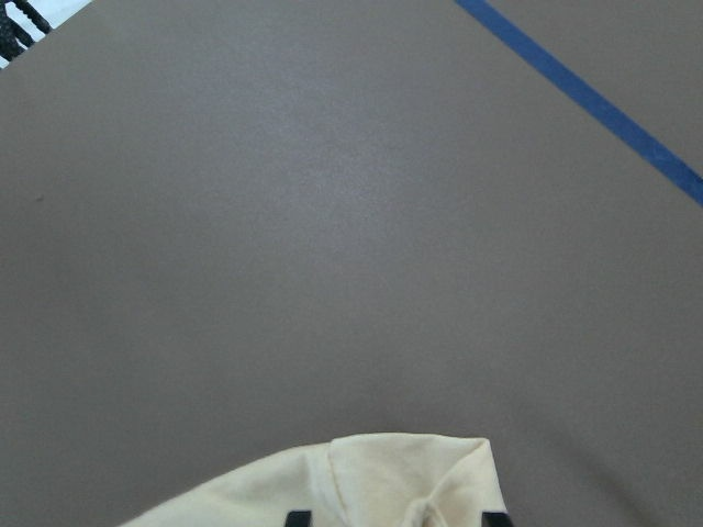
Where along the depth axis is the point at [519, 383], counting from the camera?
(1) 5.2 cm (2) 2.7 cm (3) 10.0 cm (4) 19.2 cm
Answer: (4) 19.2 cm
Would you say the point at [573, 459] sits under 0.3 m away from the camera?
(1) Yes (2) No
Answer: (1) Yes
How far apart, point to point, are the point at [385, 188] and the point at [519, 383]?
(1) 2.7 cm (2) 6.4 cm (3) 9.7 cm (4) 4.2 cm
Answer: (3) 9.7 cm
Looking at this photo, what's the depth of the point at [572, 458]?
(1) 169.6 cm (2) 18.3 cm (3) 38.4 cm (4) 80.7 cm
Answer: (2) 18.3 cm
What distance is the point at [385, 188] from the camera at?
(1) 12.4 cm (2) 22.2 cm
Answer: (2) 22.2 cm
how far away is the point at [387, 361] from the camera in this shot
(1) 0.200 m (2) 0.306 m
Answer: (1) 0.200 m
